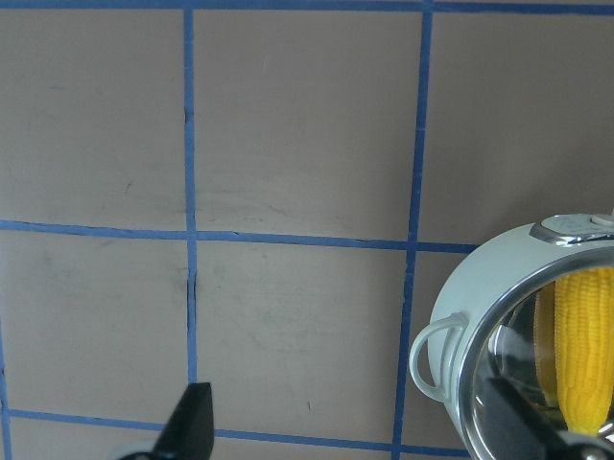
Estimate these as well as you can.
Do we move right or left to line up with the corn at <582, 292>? right
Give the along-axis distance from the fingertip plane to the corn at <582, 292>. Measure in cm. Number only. 21.5
